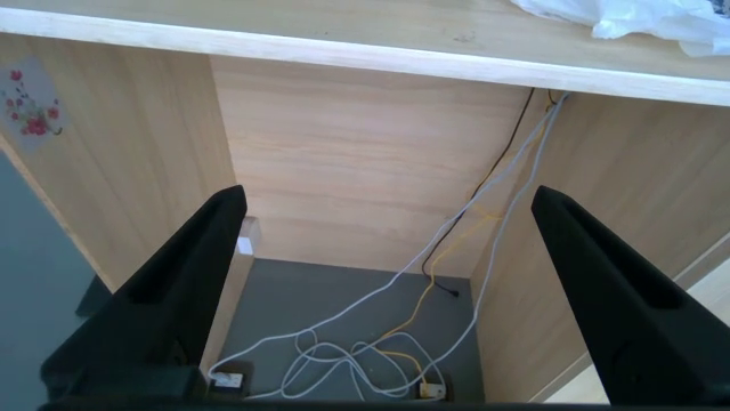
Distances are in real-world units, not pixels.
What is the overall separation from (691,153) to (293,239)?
985 millimetres

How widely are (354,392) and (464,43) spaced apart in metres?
1.002

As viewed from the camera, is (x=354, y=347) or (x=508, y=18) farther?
(x=354, y=347)

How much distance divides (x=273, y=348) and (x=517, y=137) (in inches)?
34.61

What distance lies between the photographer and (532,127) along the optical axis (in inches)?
33.04

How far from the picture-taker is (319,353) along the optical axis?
110.3cm

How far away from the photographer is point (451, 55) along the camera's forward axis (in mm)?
235

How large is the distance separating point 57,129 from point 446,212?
869 millimetres

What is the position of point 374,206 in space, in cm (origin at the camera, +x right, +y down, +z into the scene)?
(3.1, -2.0, 107.8)

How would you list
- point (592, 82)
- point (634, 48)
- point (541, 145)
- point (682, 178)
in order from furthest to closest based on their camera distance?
point (541, 145) → point (682, 178) → point (634, 48) → point (592, 82)

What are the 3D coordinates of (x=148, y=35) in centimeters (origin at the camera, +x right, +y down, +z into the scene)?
(-14.1, -11.7, 24.7)

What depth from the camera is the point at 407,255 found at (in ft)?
4.004

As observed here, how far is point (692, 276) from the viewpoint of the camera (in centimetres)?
44.5

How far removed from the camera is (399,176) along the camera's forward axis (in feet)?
3.269

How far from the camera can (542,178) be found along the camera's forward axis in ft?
2.759

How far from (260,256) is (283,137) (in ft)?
1.646

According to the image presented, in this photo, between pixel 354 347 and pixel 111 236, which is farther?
pixel 354 347

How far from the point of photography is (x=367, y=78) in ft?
2.701

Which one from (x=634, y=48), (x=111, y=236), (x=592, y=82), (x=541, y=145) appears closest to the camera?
(x=592, y=82)

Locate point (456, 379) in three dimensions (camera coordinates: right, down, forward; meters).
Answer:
(0.262, 0.469, 1.069)

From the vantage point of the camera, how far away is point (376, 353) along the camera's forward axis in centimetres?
110.4

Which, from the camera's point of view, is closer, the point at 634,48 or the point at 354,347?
the point at 634,48

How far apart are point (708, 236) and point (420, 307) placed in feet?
2.770
